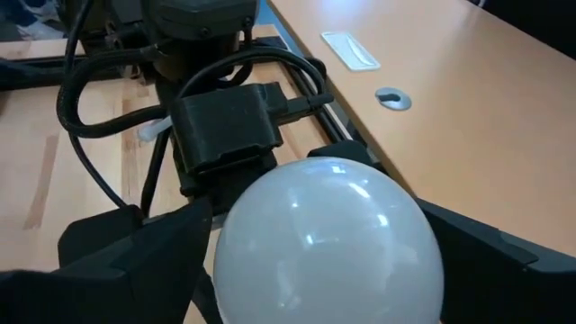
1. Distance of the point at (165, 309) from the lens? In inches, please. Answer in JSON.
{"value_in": 3}
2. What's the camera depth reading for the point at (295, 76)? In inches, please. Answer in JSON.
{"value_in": 26}
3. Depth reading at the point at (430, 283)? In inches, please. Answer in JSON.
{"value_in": 3}
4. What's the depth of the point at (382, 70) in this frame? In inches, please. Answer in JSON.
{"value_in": 28}
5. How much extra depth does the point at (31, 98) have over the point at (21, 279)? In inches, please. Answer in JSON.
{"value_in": 20}
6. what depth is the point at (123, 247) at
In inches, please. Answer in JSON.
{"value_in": 3}
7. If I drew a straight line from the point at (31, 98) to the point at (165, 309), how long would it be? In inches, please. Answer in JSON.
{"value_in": 26}
